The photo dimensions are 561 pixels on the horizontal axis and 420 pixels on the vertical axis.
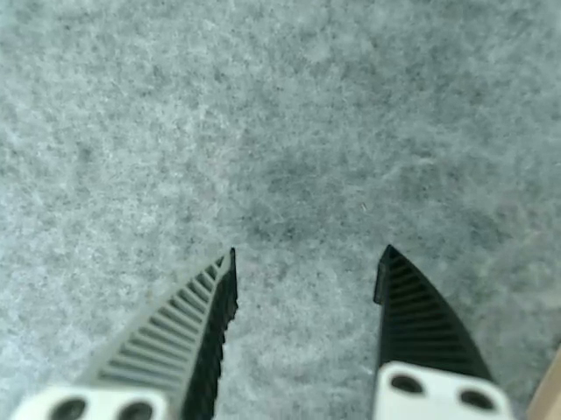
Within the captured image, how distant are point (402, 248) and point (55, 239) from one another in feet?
0.39

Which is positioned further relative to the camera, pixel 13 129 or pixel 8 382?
pixel 8 382

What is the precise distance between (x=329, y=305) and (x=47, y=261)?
0.325ft

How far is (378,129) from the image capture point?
128 mm

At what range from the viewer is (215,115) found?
123 mm

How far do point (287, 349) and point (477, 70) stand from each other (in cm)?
11.6

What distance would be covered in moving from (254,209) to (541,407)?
13.8 centimetres

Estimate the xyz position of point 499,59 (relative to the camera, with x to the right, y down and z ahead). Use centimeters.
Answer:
(7.0, -4.9, 12.7)

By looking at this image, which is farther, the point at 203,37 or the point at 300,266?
the point at 300,266

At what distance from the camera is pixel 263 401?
0.15 metres

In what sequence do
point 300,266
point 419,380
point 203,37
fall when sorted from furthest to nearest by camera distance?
1. point 300,266
2. point 203,37
3. point 419,380

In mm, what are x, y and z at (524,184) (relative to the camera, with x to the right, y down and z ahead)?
(84, -9, 137)

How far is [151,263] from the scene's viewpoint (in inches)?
5.40

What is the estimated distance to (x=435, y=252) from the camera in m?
0.14

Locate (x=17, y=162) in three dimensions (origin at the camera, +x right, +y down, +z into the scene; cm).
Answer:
(-8.3, -1.5, 12.5)

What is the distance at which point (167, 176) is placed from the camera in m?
0.13

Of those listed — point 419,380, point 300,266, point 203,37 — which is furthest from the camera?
point 300,266

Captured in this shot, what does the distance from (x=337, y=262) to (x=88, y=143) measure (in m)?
0.09

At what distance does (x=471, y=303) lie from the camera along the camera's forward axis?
147 mm

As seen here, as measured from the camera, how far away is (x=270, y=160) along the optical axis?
0.13 m

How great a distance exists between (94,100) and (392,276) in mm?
102

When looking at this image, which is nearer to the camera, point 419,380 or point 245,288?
point 419,380

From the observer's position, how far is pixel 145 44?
0.382 ft
